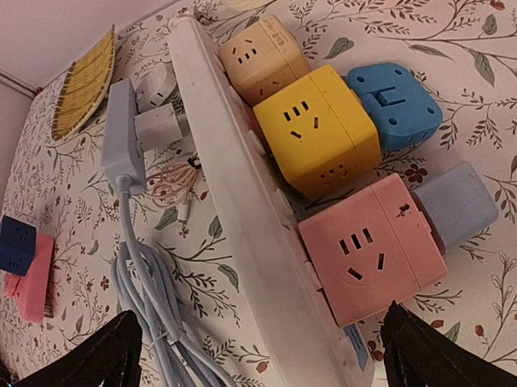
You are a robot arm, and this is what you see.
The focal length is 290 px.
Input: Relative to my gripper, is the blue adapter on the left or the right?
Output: Pretty sure it's right.
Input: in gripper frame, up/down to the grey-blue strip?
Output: 1.0 inches up.
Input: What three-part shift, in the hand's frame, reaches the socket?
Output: It needs 0.2 inches to the left, 0.7 inches up and 2.5 inches forward.
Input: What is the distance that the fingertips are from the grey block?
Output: 4.9 inches.
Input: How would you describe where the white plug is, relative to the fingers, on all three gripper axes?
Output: Shift 3.7 inches to the left, 0.9 inches up and 7.7 inches forward.
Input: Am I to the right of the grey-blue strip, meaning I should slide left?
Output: Yes
